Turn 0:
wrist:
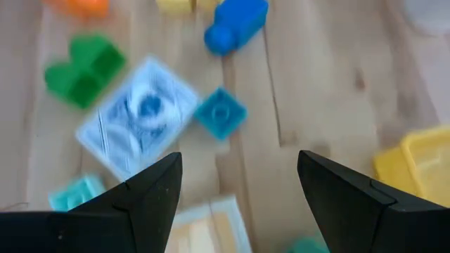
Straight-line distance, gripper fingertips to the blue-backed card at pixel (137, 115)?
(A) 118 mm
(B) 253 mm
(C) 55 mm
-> A
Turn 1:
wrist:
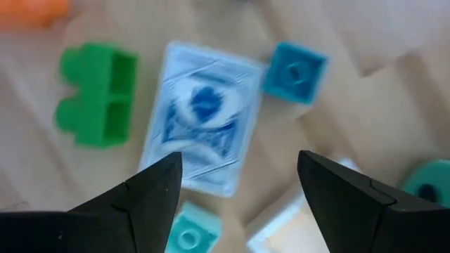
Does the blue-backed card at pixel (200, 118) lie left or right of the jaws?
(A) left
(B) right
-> A
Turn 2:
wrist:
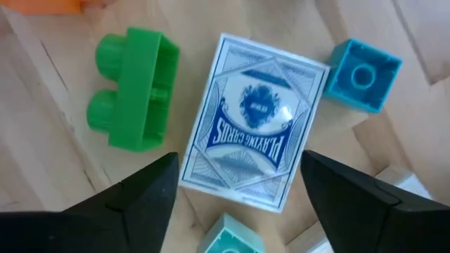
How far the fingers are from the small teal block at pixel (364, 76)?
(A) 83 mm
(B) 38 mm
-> A
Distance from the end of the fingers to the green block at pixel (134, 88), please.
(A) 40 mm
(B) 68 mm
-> B
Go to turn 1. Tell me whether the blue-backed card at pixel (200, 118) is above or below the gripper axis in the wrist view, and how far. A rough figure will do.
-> Up by 7 mm
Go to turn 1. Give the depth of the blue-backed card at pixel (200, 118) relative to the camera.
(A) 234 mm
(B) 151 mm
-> B
